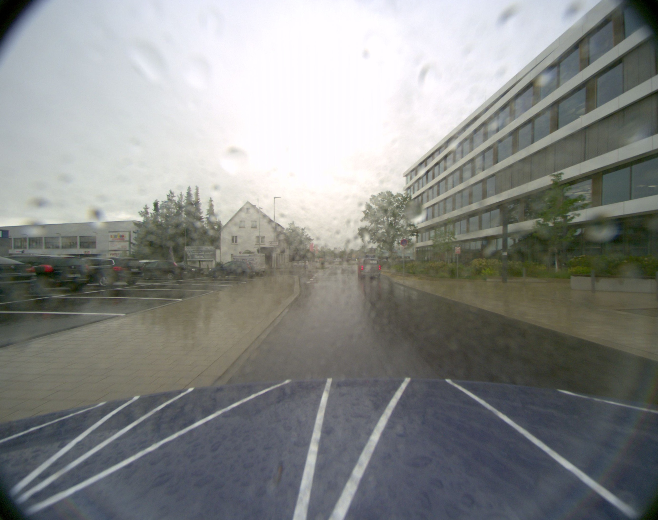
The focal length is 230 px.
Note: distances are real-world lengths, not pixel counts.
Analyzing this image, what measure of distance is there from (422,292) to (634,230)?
64844 mm

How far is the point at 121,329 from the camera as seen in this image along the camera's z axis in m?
5.49

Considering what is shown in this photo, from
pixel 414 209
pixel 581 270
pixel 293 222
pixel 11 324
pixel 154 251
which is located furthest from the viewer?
pixel 293 222

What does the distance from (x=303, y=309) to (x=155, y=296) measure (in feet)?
22.3

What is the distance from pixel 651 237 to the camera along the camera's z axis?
59.3 feet

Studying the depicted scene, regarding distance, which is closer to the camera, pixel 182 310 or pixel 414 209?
pixel 182 310

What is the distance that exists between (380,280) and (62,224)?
82.2 metres

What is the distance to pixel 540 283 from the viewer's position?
1288 cm

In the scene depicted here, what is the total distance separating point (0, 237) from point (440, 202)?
67.3m

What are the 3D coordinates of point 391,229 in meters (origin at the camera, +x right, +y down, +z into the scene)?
(10.22, -5.52, 38.76)

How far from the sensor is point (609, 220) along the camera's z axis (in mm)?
20379

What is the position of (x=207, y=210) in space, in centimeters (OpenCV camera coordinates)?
(-2250, -950, 4228)

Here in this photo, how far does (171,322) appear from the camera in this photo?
628cm

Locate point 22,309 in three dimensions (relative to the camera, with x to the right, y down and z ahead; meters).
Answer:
(-9.49, 1.44, 7.14)

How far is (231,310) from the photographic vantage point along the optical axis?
25.9 feet

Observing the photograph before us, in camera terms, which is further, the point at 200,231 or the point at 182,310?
the point at 200,231

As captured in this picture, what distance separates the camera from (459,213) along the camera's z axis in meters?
40.4

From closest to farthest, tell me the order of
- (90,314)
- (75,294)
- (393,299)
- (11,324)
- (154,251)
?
1. (11,324)
2. (90,314)
3. (393,299)
4. (75,294)
5. (154,251)

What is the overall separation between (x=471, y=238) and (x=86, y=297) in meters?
45.4

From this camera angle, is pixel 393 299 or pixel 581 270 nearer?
pixel 393 299

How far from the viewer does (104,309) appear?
24.3 feet

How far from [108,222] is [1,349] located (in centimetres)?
6880

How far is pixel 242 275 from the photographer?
63.1 ft
